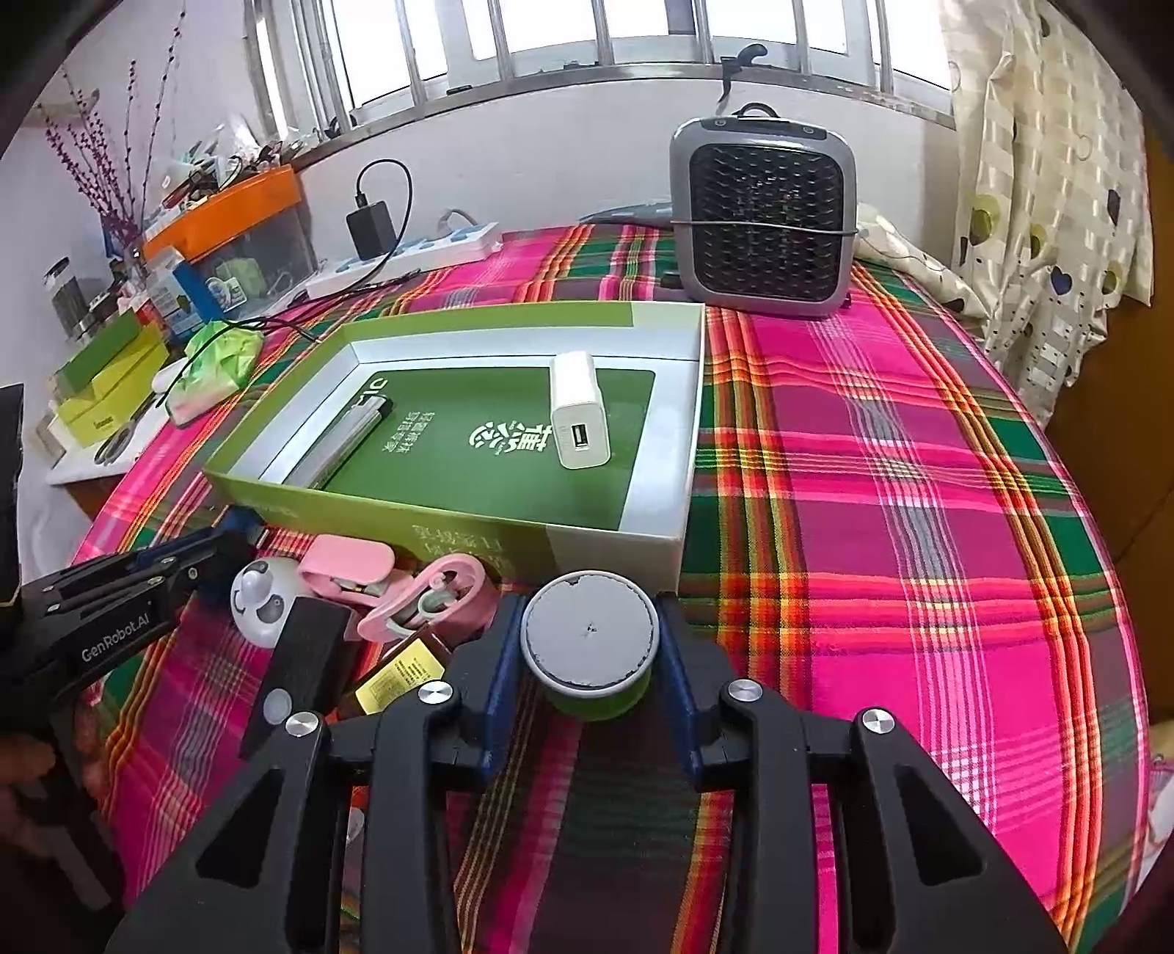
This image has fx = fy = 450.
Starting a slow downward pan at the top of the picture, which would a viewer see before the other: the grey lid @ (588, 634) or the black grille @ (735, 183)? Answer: the black grille
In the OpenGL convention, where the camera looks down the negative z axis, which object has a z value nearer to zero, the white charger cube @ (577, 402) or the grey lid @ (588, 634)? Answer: the grey lid
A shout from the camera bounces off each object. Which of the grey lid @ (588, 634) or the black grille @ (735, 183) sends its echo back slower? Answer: the black grille
